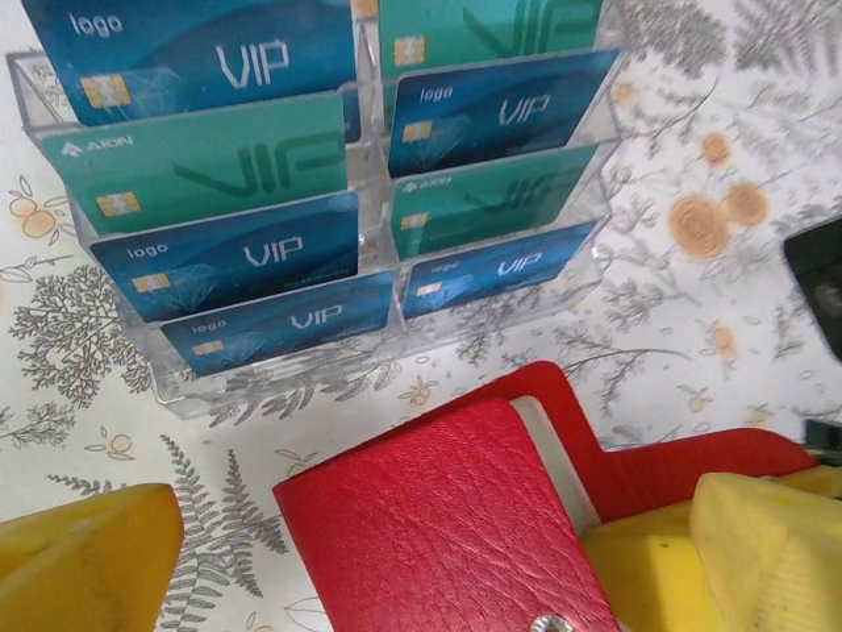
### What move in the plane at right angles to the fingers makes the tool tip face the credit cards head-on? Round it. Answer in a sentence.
You point straight at the credit cards after moving 7 cm left and 1 cm up.

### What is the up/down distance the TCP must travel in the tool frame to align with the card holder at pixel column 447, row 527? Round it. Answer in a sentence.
In the eye-in-hand camera, the up/down gap between the gripper's aim and the card holder is 2 cm down.

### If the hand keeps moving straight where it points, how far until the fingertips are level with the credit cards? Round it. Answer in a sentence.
Measured along the approach axis, the fingertips are short of the credit cards by 10 cm.

